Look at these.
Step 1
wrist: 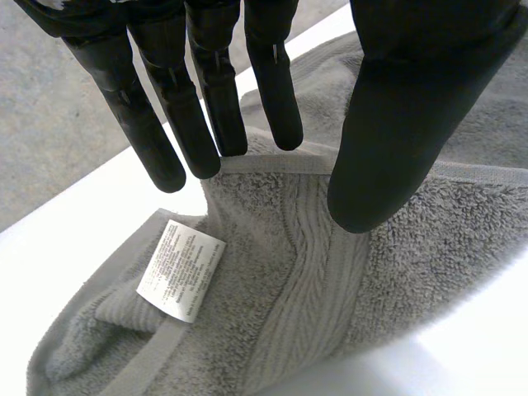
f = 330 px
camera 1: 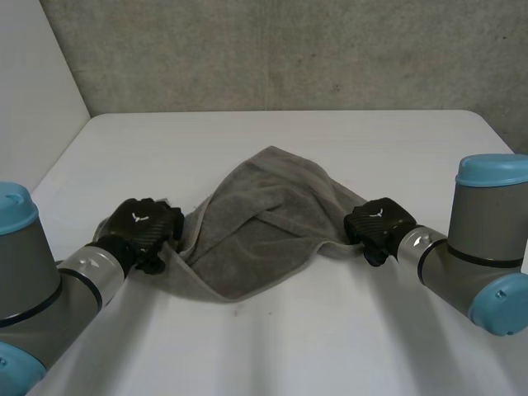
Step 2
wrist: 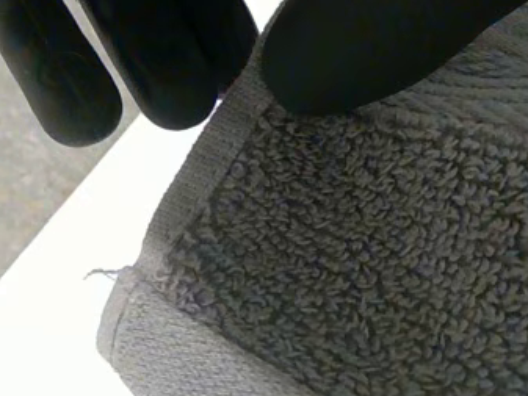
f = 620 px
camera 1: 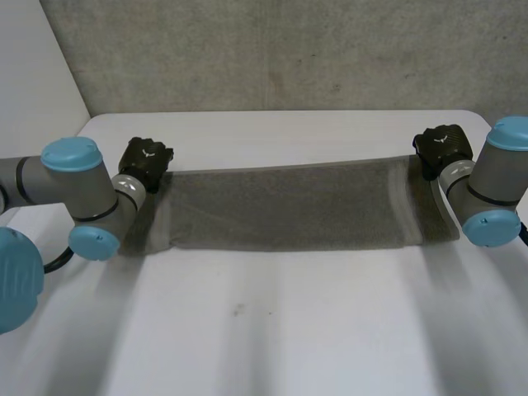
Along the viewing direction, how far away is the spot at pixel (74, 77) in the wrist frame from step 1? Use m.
0.581 m
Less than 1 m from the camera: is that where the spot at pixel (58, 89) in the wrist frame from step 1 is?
yep
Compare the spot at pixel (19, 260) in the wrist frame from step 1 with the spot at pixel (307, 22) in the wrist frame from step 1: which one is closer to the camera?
the spot at pixel (19, 260) in the wrist frame from step 1
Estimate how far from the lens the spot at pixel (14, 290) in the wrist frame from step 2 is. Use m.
0.456 m
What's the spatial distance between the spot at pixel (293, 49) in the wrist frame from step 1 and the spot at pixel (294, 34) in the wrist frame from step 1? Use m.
0.090 m
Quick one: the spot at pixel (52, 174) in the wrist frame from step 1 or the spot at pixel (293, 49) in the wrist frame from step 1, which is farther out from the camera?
the spot at pixel (293, 49) in the wrist frame from step 1
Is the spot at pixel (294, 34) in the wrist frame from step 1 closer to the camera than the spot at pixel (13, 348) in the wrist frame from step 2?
nope
